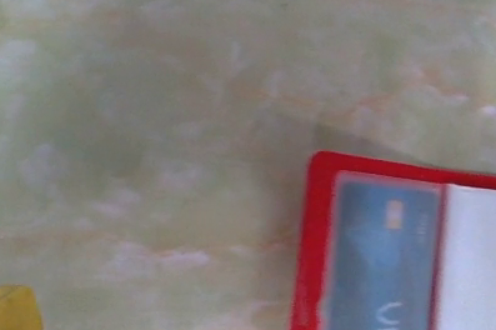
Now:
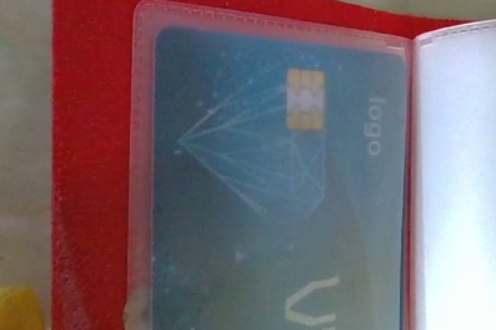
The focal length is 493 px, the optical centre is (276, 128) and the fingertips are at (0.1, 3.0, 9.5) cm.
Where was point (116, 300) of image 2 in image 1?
[316, 298]
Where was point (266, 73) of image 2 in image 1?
[381, 201]
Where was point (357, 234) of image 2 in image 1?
[408, 280]
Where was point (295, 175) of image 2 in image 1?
[387, 250]
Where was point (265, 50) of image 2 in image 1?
[381, 191]
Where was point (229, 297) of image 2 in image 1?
[357, 304]
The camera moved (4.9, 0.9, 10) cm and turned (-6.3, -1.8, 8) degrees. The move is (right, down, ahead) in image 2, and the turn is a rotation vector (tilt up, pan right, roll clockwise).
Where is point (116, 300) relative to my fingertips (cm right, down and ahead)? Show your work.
Same point in image 1: (316, 298)
Lens distortion: small
Without the rotation = (316, 298) rotated by (6.3, 1.8, -8) degrees = (349, 232)
Shift in x = 349 - 116 = 233 px
Pixels from centre = 349 - 276 = 73 px
Depth = (focal length * move right - pixels from centre * move ahead) / shift = (493 * 4.9 - 73 * 10) / 233 = (2415.7 - 730) / 233 = 1685.7 / 233 = 7.2 cm
Right of the camera = (x - centre x) * depth / focal length = (116 - 276) * 7.2 / 493 = -2.3 cm
Down from the camera = (y - centre y) * depth / focal length = (300 - 128) * 7.2 / 493 = 2.5 cm
From the fingertips = (right, down, depth) - fingertips = (-2.3, 2.5, 7.2) - (0.1, 3.0, 9.5) = (-2.4, -0.5, -2.3) cm
Would the fingertips close on that exact spot? maybe
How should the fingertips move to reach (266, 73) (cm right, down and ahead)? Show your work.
Same point in image 1: (381, 201)
Lens distortion: small
Without the rotation = (381, 201) rotated by (6.3, 1.8, -8) degrees = (402, 130)
Shift in x = 402 - 266 = 136 px
Pixels from centre = 402 - 276 = 126 px
Depth = (focal length * move right - pixels from centre * move ahead) / shift = (493 * 4.9 - 126 * 10) / 136 = (2415.7 - 1260) / 136 = 1155.7 / 136 = 8.5 cm
Right of the camera = (x - centre x) * depth / focal length = (266 - 276) * 8.5 / 493 = -0.2 cm
Down from the camera = (y - centre y) * depth / focal length = (73 - 128) * 8.5 / 493 = -0.9 cm
From the fingertips = (right, down, depth) - fingertips = (-0.2, -0.9, 8.5) - (0.1, 3.0, 9.5) = (-0.3, -3.9, -1.0) cm
Would the fingertips close on that exact spot? no
